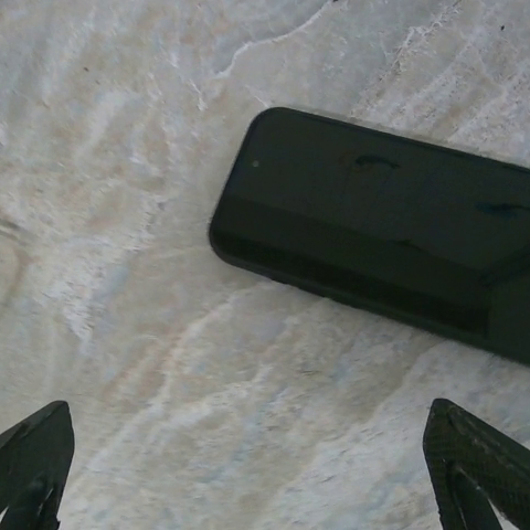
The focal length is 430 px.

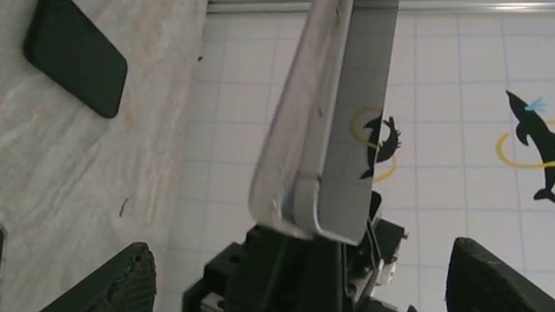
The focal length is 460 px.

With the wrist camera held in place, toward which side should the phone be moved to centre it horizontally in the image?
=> Right
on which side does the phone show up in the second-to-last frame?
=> Right
